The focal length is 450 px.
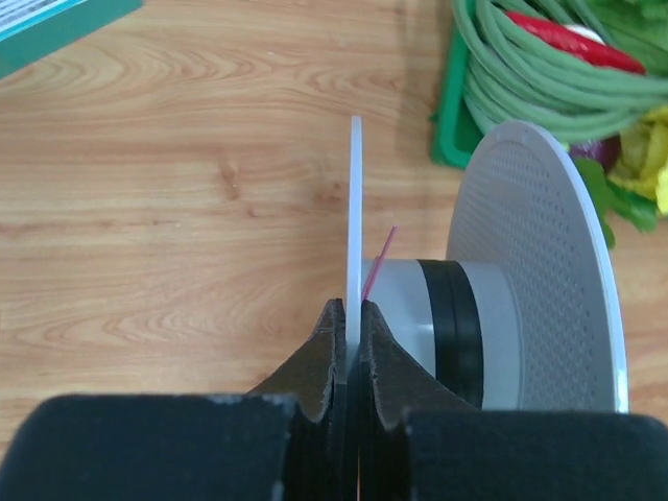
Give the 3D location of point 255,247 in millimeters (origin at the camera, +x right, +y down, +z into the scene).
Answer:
(-66, -2, 388)

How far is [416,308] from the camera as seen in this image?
0.537ft

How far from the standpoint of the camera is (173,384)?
374 mm

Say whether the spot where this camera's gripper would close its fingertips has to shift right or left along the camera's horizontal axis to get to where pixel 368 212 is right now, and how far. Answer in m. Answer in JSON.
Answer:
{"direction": "right", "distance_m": 0.025}

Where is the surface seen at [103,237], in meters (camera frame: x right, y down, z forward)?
(-0.183, -0.010, 0.369)

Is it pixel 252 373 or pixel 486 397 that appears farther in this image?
pixel 252 373

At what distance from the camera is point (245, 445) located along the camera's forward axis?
3.2 centimetres

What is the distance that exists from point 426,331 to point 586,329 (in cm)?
5.8

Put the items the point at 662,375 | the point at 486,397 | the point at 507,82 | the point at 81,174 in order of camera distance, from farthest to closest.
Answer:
1. the point at 662,375
2. the point at 81,174
3. the point at 507,82
4. the point at 486,397

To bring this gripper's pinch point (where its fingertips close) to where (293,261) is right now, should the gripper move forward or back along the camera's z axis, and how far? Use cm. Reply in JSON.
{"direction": "forward", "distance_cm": 24.4}

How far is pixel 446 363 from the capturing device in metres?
0.16

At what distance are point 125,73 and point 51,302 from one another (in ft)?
0.63

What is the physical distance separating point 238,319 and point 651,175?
0.37m

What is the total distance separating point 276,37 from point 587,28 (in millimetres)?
276

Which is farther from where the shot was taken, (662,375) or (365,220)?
(662,375)

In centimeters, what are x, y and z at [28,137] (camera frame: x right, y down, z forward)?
(-23.8, -8.8, 36.2)

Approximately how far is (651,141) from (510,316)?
12.49 inches

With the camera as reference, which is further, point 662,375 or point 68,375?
point 662,375

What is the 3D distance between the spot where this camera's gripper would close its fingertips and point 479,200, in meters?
0.09

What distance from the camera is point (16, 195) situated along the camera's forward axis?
0.36m

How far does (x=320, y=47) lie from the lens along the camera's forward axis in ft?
1.32

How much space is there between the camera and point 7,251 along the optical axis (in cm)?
35.8

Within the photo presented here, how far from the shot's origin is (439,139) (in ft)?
1.16

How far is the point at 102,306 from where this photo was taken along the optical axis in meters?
0.37

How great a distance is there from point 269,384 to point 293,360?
0.047 feet

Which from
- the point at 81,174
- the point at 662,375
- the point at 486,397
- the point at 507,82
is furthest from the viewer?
the point at 662,375

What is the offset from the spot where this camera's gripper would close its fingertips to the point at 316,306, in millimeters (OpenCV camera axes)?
(-21, 30, 246)
